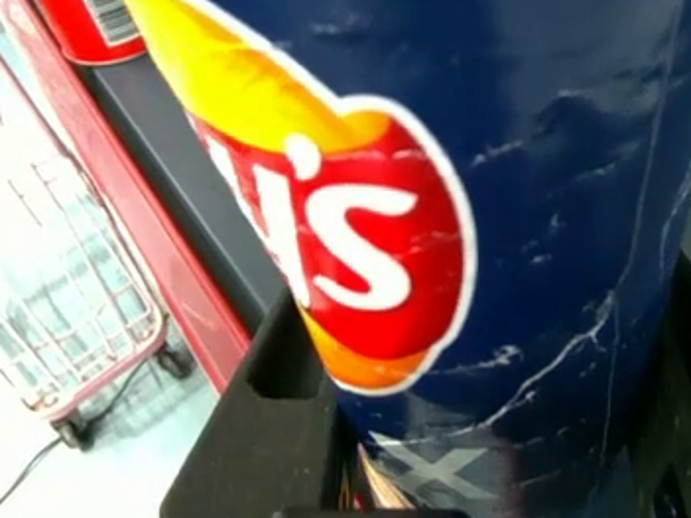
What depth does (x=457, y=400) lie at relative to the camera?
0.241 ft

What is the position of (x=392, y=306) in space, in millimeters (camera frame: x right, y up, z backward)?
(5, -5, -63)

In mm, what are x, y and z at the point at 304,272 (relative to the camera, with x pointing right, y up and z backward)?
(-4, -1, -65)

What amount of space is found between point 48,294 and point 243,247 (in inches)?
53.94

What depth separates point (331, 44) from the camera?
0.146 feet

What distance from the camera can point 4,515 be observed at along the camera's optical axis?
125.2 centimetres

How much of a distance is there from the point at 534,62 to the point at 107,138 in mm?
334

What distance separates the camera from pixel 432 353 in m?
0.068

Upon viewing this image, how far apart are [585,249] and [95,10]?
36.2 centimetres

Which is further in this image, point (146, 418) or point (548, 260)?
point (146, 418)

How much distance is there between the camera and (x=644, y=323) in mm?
74

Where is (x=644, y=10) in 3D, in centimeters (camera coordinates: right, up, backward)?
(2.1, 1.8, -4.3)

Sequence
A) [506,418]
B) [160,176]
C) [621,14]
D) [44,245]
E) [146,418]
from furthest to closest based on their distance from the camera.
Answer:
[44,245] > [146,418] > [160,176] > [506,418] > [621,14]

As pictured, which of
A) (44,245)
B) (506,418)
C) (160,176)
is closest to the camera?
(506,418)

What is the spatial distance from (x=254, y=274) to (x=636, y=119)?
0.738 ft

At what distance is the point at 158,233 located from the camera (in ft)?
0.999

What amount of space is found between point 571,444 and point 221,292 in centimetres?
20.4

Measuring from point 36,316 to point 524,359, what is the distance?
1579 mm

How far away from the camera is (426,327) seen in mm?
65

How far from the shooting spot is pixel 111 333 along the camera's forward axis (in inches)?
55.40

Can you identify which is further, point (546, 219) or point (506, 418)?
point (506, 418)

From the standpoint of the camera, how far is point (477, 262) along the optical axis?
0.058m
